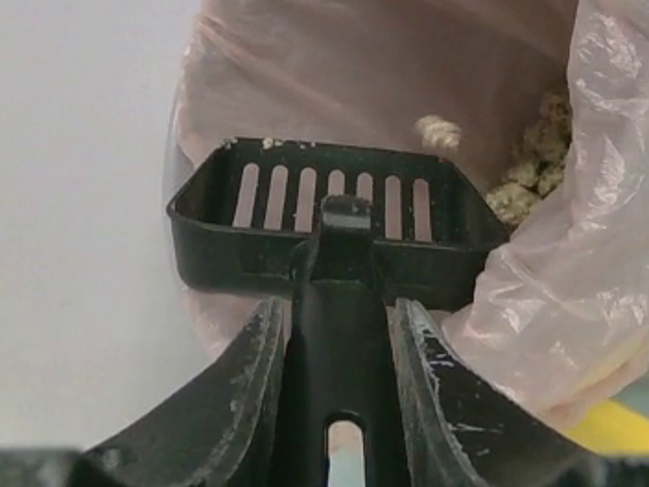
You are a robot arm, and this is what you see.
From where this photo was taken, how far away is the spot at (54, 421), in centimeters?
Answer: About 57.9 centimeters.
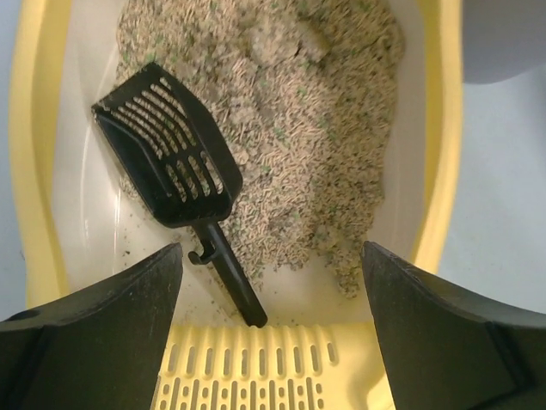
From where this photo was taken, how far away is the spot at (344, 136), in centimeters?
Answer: About 28.5 centimeters.
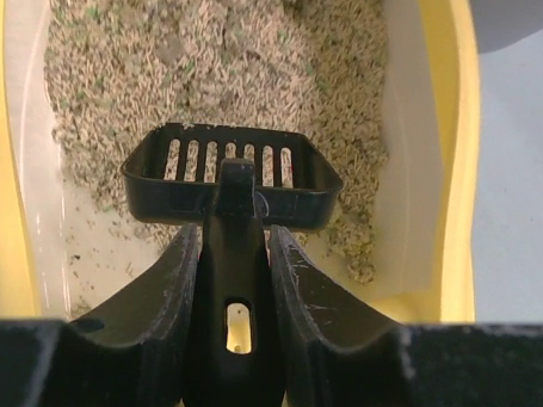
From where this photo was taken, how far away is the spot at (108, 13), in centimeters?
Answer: About 31.7 centimeters.
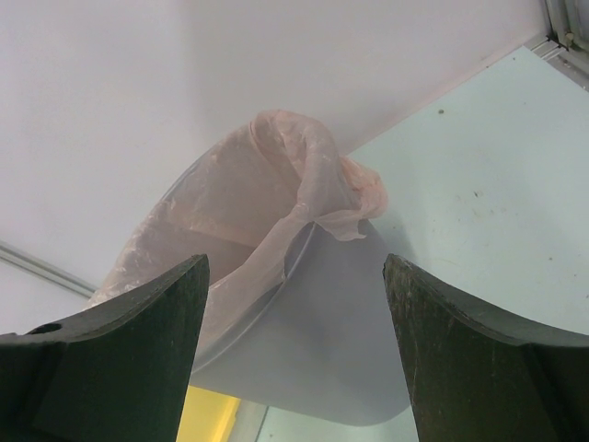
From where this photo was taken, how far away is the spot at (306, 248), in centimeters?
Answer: About 20.6 centimeters.
